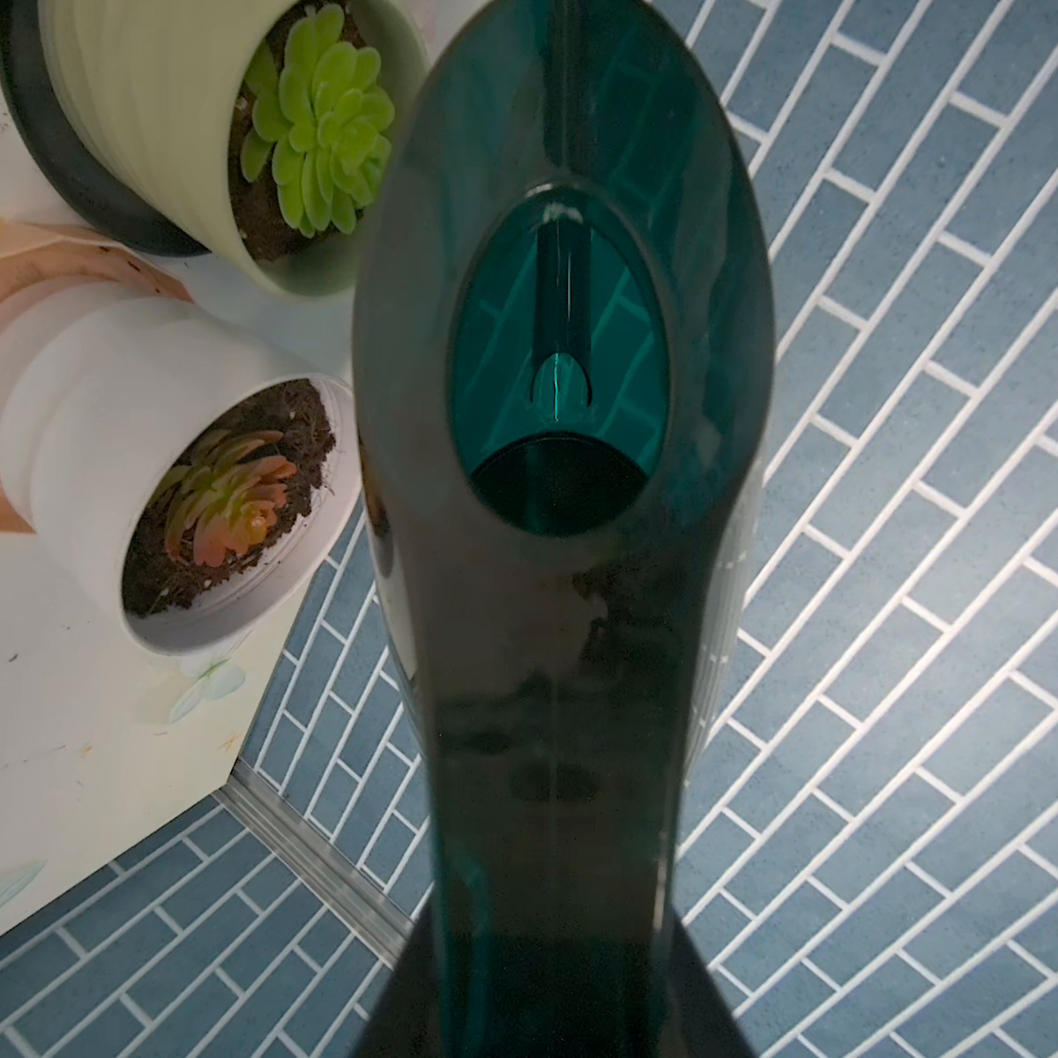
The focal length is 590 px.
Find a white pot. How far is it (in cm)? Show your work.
Position in the image: (101, 372)
Endpoints: (46, 547), (254, 340)
Apparent size = sqrt((254 - 46)^2 + (547 - 340)^2) = 293 px
Physical size ≈ 10.4 cm
Distance from the camera = focal length * physical size / apparent size = 590 * 10.4 / 293 = 20.9 cm
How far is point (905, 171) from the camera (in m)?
0.395
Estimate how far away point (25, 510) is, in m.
0.229
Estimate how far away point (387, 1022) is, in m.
0.063
